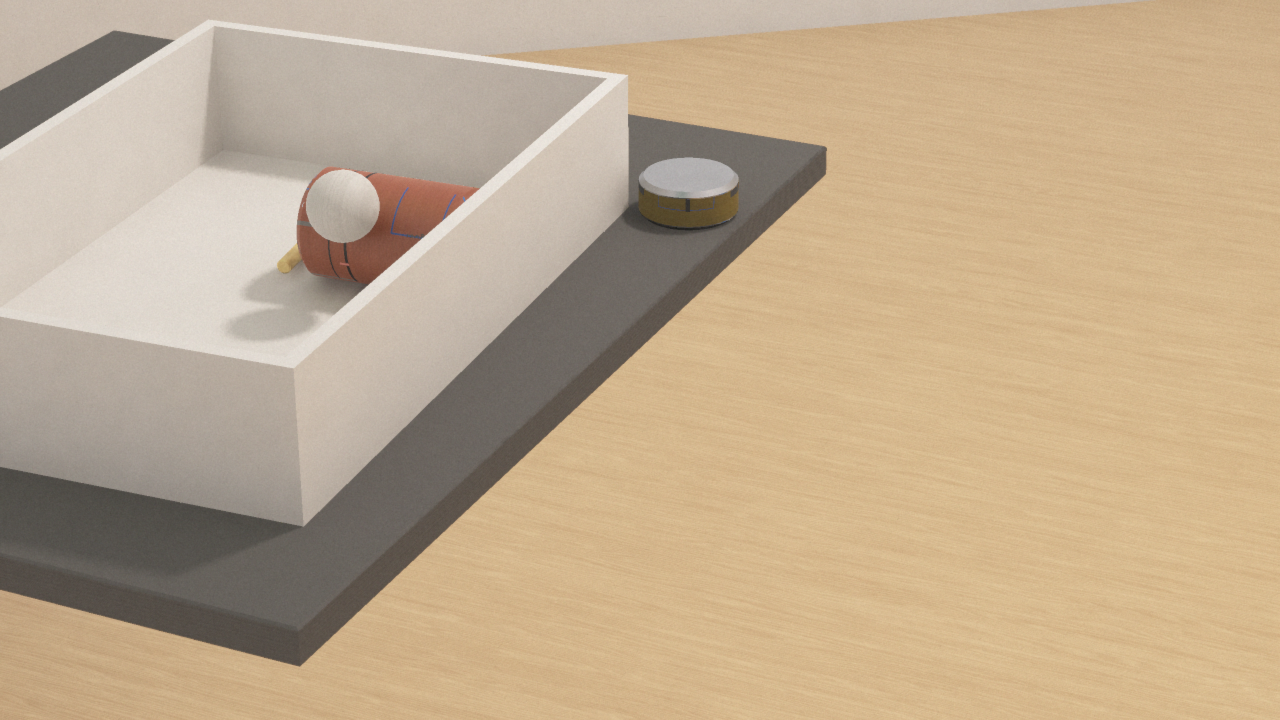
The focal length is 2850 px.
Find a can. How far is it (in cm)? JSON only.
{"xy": [688, 193], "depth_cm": 238.0}
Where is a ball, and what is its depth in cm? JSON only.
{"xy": [342, 206], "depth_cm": 218.4}
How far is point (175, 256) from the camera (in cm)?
234.4
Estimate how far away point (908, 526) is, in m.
3.664
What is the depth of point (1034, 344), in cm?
415.0
